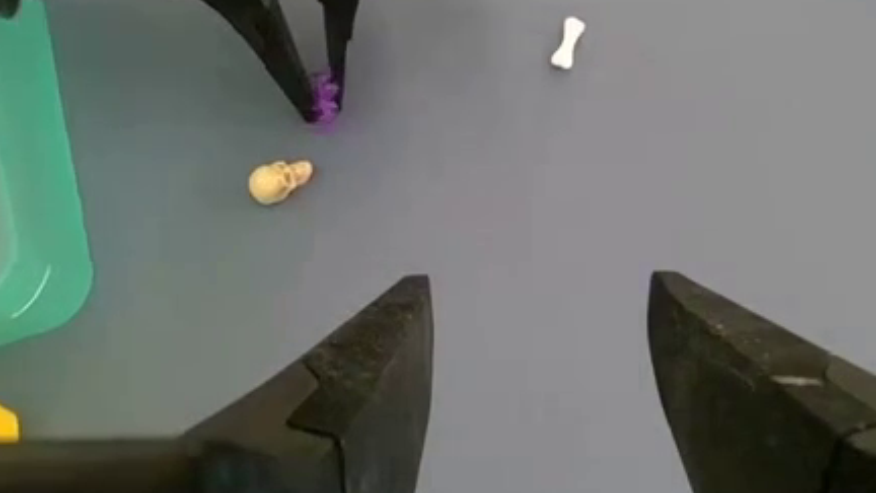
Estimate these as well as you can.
What's the left-right, up-down, front-back correction to get the jaws on the white bone at pixel (572, 29)? [cm] Format: JSON Use signs: + is right and down and forward.

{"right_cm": 3.4, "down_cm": -2.6, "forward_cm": 20.9}

Is the white skull at pixel (276, 181) leftward or rightward of the gripper? Format: JSON

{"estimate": "left"}

I need the approach-axis distance from the fingertips to the white skull at pixel (276, 181). [cm] Format: JSON

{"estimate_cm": 14.8}

